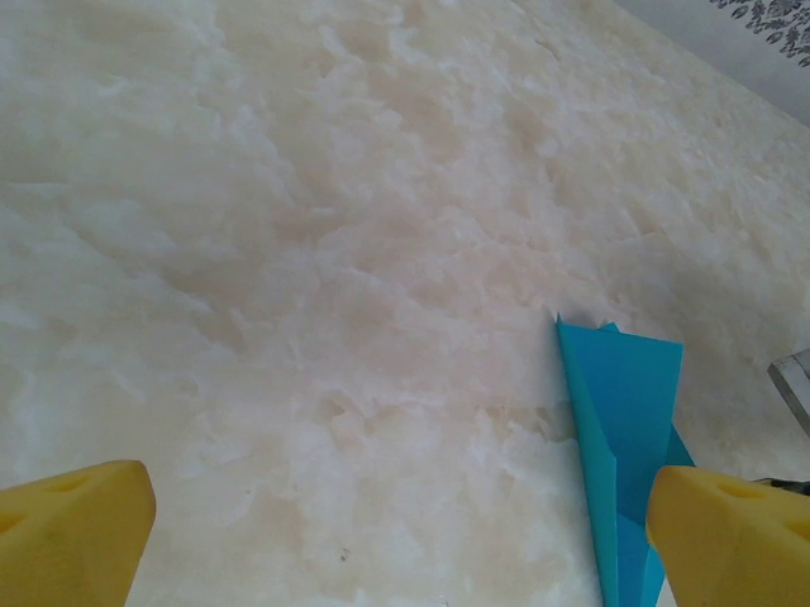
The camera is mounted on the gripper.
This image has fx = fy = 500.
Query: Does the teal paper @ [623, 376] lie on the left-hand or right-hand side of the gripper?
Result: right
Query: What's the depth of the teal paper @ [623, 376] in this frame (millimetres)? Just the number.
Result: 303
